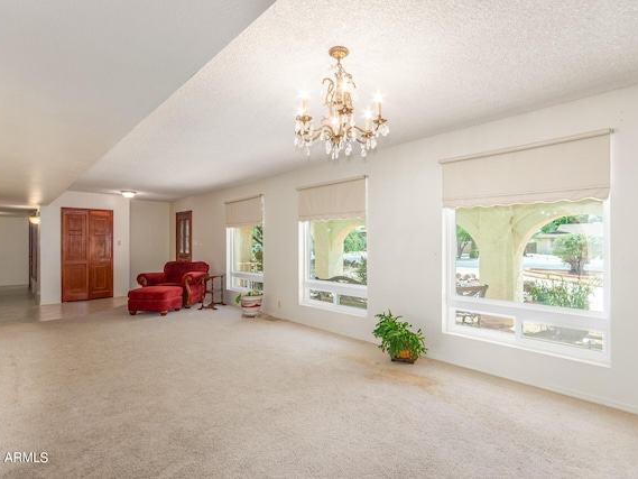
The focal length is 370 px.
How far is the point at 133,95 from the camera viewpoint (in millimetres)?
2233

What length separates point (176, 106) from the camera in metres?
3.19

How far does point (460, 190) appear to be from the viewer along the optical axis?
3755mm

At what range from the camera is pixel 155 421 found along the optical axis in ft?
8.82

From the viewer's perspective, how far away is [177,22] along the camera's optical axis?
1.48 meters

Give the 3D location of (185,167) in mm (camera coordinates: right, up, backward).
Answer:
(-2021, 1091, -5661)

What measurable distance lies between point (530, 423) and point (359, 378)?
143 centimetres

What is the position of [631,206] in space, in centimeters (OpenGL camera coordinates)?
(239, 25, -276)

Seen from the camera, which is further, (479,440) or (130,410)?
(130,410)

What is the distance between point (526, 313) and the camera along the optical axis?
11.1ft

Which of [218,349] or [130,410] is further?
[218,349]

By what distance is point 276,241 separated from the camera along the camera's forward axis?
638 centimetres

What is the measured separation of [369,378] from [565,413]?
5.12 ft

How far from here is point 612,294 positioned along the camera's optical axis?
2.86 m

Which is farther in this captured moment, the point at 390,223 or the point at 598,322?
the point at 390,223

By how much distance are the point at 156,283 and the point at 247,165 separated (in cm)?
358

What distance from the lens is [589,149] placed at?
2938 mm

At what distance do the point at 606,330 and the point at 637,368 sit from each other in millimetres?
325

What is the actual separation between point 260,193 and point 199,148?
2154mm

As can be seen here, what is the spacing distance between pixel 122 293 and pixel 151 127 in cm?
657

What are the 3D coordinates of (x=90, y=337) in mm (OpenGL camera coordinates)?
(-3104, -1325, -5101)

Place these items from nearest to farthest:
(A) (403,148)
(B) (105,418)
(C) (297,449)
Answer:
1. (C) (297,449)
2. (B) (105,418)
3. (A) (403,148)

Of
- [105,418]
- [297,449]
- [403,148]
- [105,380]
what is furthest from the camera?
[403,148]
